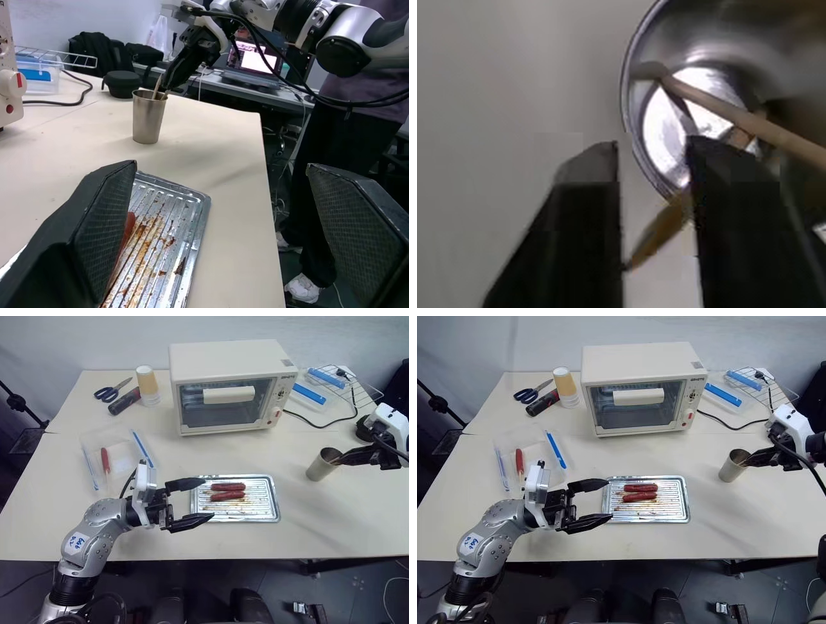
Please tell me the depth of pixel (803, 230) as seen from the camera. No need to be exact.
approximately 71 millimeters
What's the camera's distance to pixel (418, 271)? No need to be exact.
approximately 221 millimeters
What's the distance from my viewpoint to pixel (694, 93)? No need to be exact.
approximately 205 millimeters
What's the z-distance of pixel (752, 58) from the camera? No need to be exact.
approximately 207 millimeters
